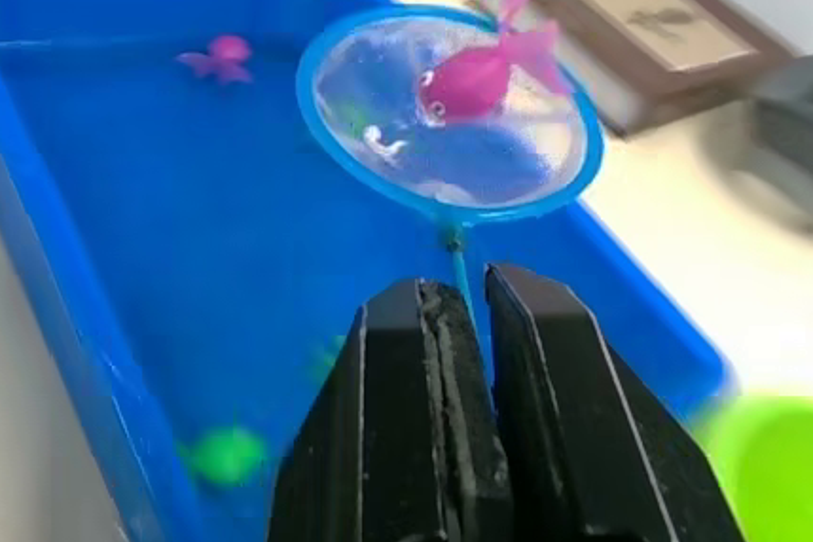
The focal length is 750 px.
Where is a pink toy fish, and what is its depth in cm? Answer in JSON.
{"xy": [228, 50], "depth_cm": 35.3}
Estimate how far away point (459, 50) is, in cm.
19.5
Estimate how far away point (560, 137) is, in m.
0.186
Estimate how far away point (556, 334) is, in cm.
7.3
